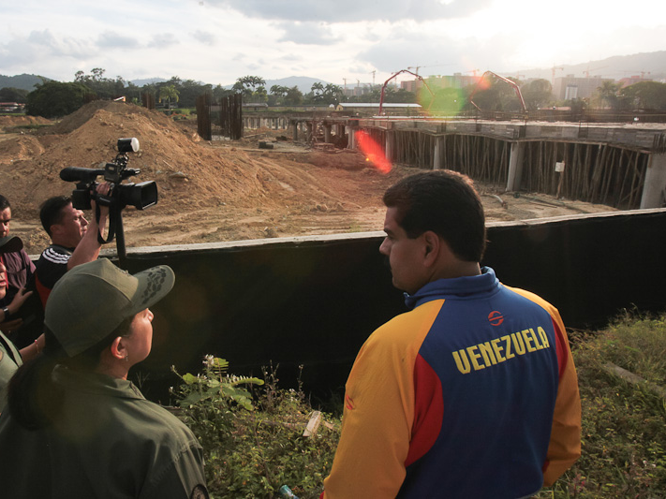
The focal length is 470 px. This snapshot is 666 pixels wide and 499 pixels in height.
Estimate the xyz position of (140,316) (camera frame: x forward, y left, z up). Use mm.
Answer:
(1508, 617, -215)

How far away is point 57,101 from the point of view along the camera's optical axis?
2528 inches

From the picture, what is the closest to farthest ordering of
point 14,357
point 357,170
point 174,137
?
point 14,357
point 174,137
point 357,170

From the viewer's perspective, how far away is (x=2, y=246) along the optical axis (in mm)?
2210

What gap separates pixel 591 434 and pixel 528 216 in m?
14.1

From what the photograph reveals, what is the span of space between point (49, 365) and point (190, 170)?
1680 cm

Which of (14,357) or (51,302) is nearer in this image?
(51,302)

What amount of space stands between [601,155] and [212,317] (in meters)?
17.0

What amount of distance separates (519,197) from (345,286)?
1722cm

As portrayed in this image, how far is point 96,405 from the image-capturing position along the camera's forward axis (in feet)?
4.24

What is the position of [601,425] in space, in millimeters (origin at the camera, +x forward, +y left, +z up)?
(3408, -1936, -1268)

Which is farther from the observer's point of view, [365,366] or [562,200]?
[562,200]

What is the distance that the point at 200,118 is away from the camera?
3925 centimetres

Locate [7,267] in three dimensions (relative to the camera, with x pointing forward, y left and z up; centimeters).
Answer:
(333, 230, -13)

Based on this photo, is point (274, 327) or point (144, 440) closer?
point (144, 440)

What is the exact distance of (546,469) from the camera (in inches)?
66.0

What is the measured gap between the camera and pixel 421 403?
128 cm

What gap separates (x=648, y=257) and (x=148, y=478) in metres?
6.18

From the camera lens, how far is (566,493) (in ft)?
9.13

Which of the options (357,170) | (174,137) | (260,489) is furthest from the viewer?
(357,170)

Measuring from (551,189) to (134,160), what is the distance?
16.2 meters

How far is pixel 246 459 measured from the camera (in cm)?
291

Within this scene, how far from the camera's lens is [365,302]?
14.9ft
